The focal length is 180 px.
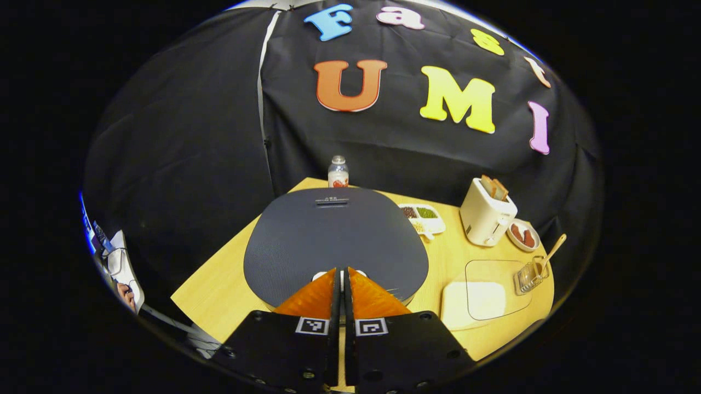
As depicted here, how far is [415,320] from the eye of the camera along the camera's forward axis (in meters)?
0.06

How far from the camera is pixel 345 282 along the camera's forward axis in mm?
122

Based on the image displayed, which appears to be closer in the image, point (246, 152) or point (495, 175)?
point (495, 175)

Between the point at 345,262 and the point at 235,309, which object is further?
the point at 235,309

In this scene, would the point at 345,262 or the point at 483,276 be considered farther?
the point at 483,276

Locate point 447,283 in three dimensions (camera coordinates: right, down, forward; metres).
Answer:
(0.223, 0.222, 0.310)

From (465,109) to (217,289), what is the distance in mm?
1023

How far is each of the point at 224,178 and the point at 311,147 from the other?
1.496ft

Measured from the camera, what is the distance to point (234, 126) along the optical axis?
23.92 inches

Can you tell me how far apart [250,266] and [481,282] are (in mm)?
459

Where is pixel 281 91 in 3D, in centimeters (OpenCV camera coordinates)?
(-31.7, -56.1, 62.1)

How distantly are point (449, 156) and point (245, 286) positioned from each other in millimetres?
827

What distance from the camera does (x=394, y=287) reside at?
0.15 meters

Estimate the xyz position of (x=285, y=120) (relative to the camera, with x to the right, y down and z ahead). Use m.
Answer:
(-0.305, -0.419, 0.710)

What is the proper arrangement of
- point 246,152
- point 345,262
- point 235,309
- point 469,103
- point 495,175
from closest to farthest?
point 345,262 → point 235,309 → point 469,103 → point 495,175 → point 246,152

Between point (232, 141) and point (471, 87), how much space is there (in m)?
1.06

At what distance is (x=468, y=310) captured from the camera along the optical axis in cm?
21.8

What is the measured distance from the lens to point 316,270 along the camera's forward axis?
162 mm

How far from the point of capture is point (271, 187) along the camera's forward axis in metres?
0.92

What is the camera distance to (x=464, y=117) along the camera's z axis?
20.12 inches

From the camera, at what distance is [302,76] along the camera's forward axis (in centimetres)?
57.0

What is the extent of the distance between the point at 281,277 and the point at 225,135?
776mm

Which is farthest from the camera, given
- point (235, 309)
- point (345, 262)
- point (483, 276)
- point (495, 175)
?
point (495, 175)
